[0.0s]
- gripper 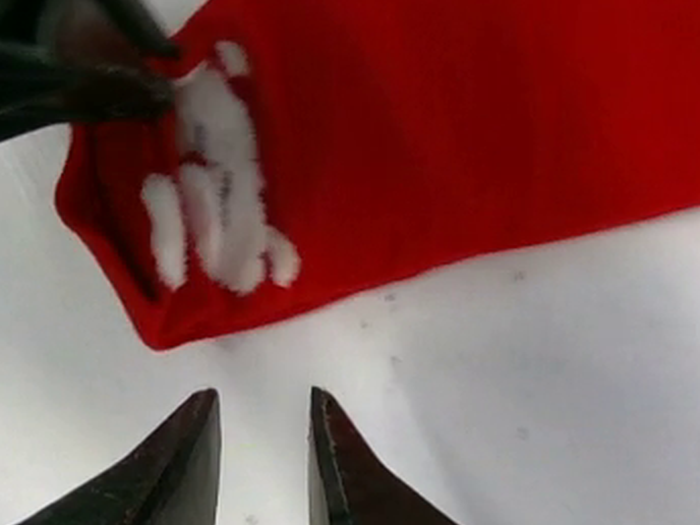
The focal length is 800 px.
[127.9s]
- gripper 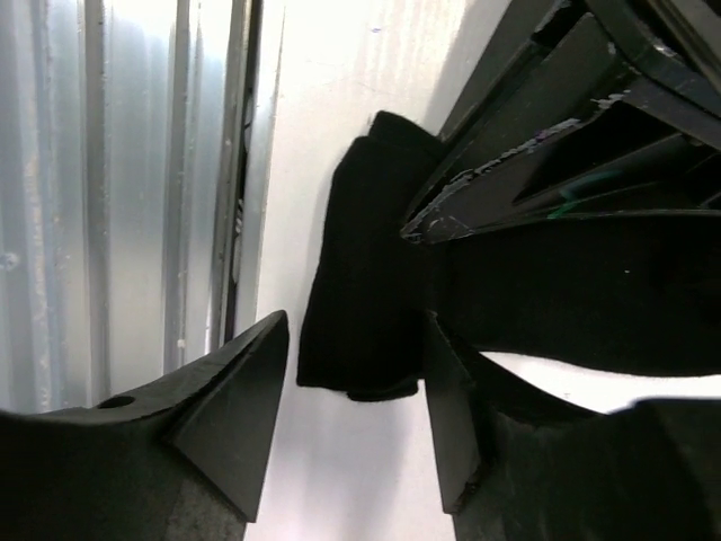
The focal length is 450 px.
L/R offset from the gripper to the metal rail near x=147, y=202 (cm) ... 7.7 left
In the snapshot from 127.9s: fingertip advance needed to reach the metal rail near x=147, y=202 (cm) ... 4.1
